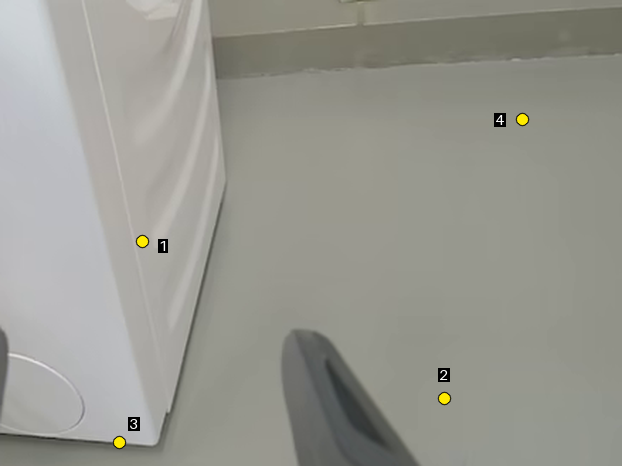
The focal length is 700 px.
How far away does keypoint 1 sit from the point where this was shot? Approx. 495 mm.
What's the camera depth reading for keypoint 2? Approx. 621 mm.
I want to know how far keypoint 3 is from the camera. Approx. 577 mm.
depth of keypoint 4 Approx. 968 mm.
